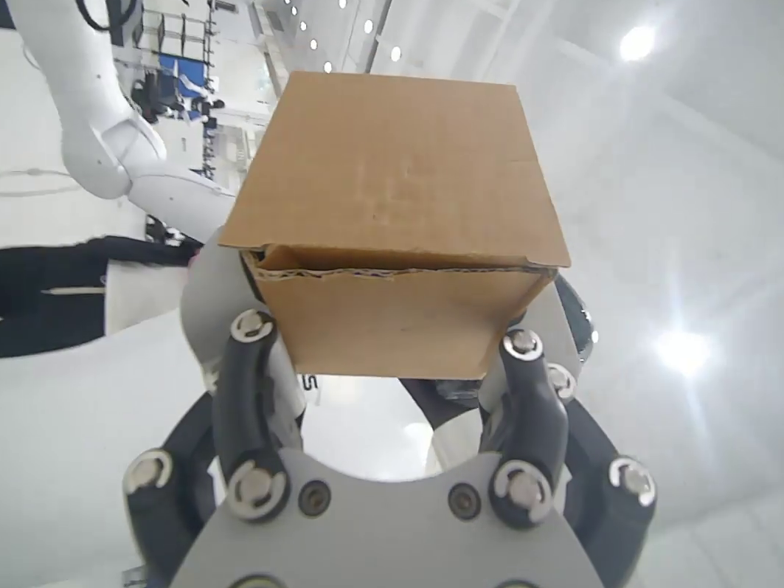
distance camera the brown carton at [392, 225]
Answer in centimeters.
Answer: 8.0 cm
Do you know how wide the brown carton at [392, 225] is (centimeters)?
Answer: 7.7 cm
